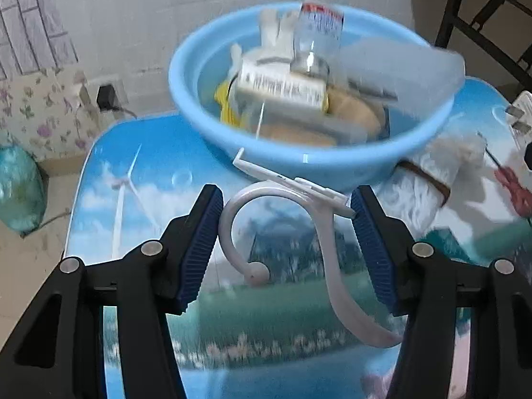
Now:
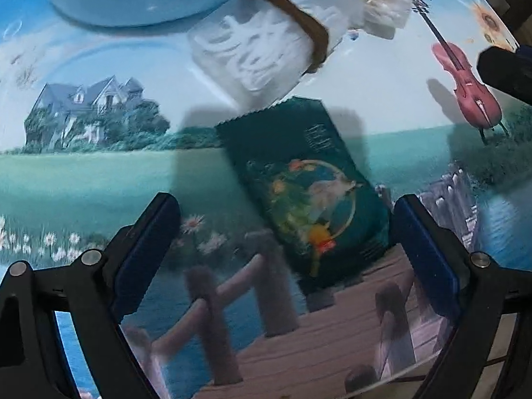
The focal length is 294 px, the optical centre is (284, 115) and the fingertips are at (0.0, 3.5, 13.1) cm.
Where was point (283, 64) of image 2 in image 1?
[430, 211]
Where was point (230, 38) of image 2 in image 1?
[399, 199]
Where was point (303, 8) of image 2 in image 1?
[434, 175]
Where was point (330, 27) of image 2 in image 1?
[449, 184]
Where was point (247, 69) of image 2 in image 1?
[415, 218]
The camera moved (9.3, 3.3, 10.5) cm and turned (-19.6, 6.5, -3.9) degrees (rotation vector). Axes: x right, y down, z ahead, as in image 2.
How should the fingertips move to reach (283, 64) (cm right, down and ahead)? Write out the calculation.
Same point in image 1: (430, 211)
Lens distortion: too large to triangulate
Depth by eye ≈ 13.5 cm
Right of the camera = (x - centre x) * depth / focal length = (283 - 284) * 13.5 / 294 = 0.0 cm
Down from the camera = (y - centre y) * depth / focal length = (64 - 115) * 13.5 / 294 = -2.3 cm
Offset = (right, down, depth) - fingertips = (0.0, -2.3, 13.5) - (0.0, 3.5, 13.1) = (0.0, -5.8, 0.4) cm
Between the fingers? no
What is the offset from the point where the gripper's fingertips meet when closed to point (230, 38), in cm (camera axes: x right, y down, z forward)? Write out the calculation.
Same point in image 1: (399, 199)
Lens distortion: too large to triangulate
Depth by eye ≈ 13.8 cm
Right of the camera ≈ -2.6 cm
Down from the camera ≈ -3.8 cm
Offset = (right, down, depth) - fingertips = (-2.6, -3.8, 13.8) - (0.0, 3.5, 13.1) = (-2.6, -7.3, 0.7) cm
Between the fingers? no
